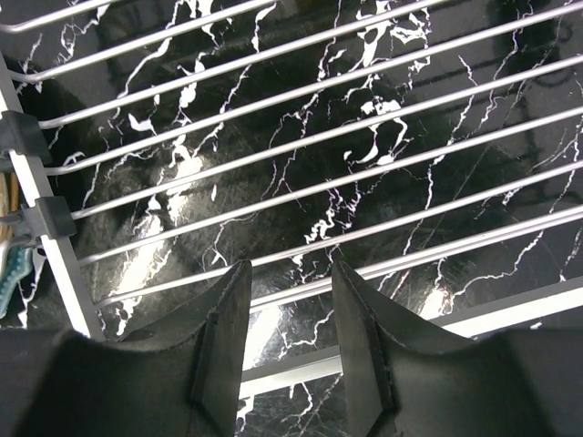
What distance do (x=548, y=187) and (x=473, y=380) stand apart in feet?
0.748

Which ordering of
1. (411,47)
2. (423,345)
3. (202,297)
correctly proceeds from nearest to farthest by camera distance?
(423,345) → (202,297) → (411,47)

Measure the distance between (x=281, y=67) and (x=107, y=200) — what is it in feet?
0.449

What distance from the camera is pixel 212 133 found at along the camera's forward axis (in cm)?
21.9

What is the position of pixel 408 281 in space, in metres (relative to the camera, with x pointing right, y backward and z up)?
(0.072, -0.227, -0.038)

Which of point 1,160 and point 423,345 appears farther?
point 1,160

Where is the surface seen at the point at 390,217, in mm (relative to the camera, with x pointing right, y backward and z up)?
(59, -223, 3)

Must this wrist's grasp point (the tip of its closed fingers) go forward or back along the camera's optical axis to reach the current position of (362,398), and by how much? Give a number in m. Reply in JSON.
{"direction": "back", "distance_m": 0.063}

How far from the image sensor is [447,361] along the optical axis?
44 millimetres

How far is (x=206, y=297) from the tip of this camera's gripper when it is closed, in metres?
0.053

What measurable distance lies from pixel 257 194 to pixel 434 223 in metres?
0.112

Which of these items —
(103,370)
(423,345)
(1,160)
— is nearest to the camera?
(103,370)

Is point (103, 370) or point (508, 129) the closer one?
point (103, 370)

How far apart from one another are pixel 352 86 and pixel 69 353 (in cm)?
21.0

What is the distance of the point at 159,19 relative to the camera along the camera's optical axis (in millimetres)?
211

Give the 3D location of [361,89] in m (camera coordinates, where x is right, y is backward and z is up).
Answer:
(0.040, -0.214, 0.080)

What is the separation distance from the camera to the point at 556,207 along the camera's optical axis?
0.719ft

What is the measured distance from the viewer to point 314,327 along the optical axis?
23.3cm

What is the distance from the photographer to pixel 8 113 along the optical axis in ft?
0.505

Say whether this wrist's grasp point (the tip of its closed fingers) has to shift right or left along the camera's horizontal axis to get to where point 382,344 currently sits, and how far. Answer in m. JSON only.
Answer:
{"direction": "right", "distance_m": 0.019}

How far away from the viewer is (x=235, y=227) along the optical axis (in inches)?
8.89

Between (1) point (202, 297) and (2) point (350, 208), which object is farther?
(2) point (350, 208)

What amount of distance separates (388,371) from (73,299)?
15.4cm

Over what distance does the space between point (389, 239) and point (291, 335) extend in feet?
0.291

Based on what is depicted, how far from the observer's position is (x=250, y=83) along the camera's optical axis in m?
0.215

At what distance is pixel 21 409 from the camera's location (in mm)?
30

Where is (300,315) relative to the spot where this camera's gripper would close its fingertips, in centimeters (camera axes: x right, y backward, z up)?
(0.5, -8.3, -4.1)
